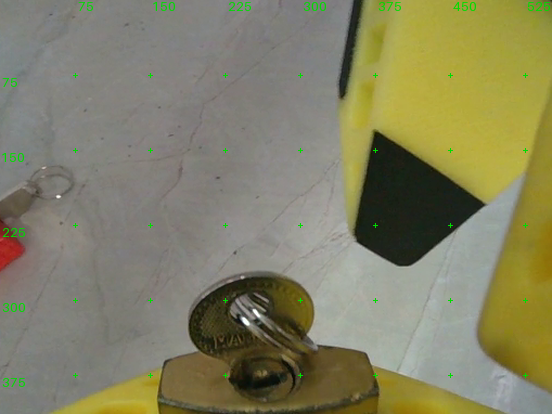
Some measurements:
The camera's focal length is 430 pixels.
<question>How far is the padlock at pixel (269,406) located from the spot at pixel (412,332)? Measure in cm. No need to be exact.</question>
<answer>15</answer>
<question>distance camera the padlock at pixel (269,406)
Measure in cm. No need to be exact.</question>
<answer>6</answer>
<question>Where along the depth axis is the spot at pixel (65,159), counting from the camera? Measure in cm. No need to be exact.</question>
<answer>24</answer>
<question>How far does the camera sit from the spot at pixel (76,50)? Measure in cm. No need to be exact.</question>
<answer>27</answer>
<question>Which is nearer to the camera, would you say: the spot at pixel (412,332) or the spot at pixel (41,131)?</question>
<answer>spot at pixel (412,332)</answer>
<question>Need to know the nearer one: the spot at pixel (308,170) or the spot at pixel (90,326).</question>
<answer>spot at pixel (90,326)</answer>
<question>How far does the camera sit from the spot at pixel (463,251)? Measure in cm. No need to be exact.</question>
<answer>21</answer>
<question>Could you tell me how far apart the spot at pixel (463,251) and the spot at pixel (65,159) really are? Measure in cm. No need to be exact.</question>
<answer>22</answer>
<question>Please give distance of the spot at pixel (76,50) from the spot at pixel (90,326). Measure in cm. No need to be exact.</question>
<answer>18</answer>
